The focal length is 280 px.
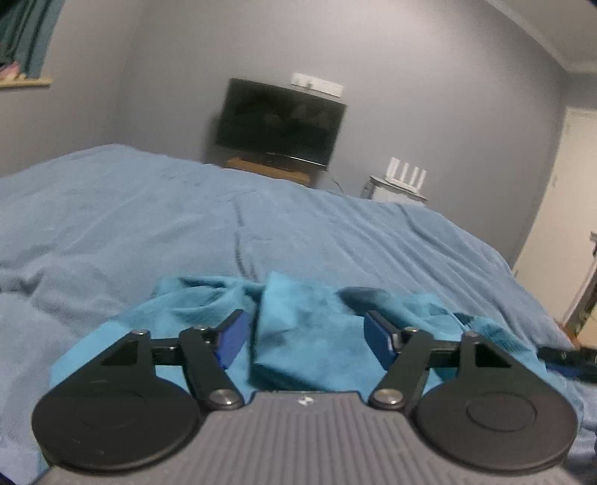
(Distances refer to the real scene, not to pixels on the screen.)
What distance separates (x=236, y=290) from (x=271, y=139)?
5.441 ft

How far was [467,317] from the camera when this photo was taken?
453 millimetres

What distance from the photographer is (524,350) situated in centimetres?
36.0

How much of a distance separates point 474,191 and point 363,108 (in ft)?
3.884

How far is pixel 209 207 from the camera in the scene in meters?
0.652

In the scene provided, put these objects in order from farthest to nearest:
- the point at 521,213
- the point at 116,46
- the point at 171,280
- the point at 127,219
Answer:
1. the point at 521,213
2. the point at 116,46
3. the point at 127,219
4. the point at 171,280

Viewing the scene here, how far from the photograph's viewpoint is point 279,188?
0.942 m

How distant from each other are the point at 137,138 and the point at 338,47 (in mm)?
1767

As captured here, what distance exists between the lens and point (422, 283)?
2.021 ft

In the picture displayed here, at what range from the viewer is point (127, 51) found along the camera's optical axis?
1.589 meters

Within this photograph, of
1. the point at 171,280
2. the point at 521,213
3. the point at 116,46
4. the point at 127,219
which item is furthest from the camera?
the point at 521,213

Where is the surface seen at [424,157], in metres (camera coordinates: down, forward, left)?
(-0.730, 1.969, -0.942)

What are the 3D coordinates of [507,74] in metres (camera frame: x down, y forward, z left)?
(-1.572, 1.615, -1.809)

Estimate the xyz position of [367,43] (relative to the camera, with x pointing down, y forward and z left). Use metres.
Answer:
(-1.549, 1.640, -0.470)

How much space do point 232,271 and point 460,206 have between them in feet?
7.440

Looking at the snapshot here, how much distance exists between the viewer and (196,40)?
1.613 metres

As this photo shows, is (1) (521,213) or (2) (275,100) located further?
(1) (521,213)

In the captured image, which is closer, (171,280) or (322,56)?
(171,280)

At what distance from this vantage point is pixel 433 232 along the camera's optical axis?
3.010 ft

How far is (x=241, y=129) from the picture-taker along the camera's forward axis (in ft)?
5.724

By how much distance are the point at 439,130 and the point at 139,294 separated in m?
2.263

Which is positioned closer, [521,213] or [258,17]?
[258,17]

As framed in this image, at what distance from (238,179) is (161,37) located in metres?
1.901
